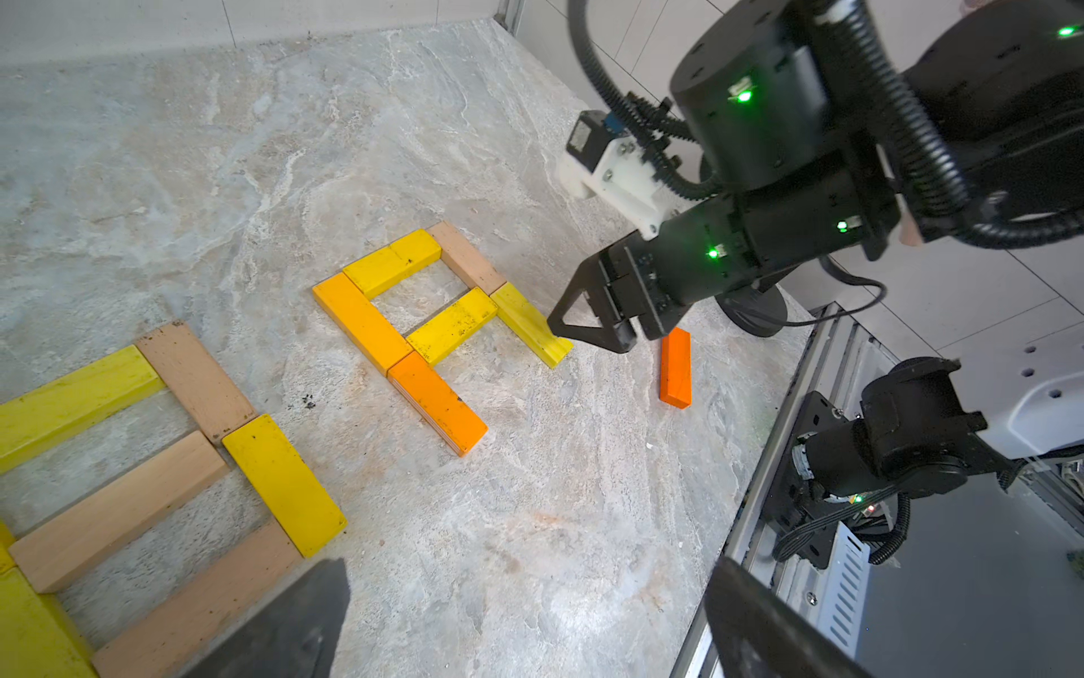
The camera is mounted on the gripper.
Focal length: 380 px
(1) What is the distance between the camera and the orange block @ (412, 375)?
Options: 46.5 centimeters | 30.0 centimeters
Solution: 30.0 centimeters
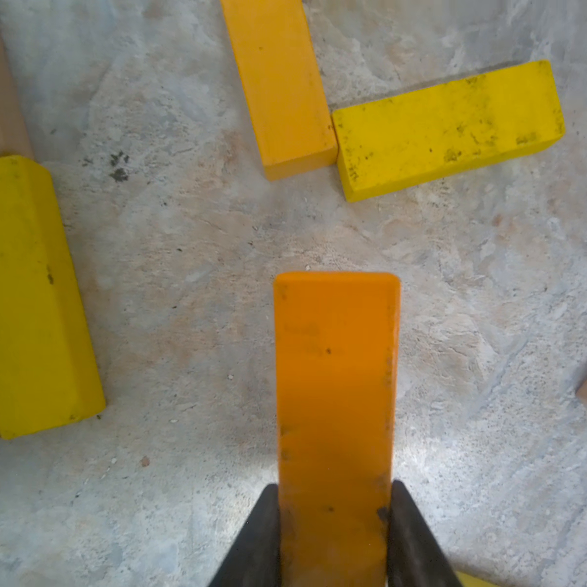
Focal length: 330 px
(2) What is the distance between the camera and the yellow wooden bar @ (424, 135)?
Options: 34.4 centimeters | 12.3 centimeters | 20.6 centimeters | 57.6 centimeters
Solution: 12.3 centimeters
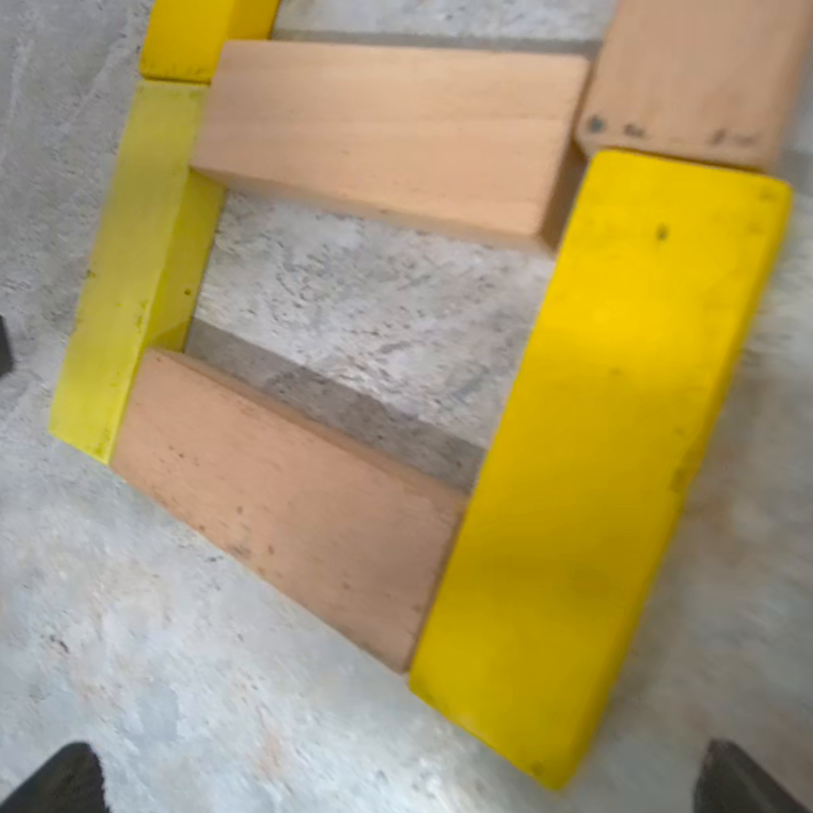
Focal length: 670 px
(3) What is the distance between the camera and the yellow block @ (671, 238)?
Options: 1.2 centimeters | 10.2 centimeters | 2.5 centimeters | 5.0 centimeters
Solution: 10.2 centimeters
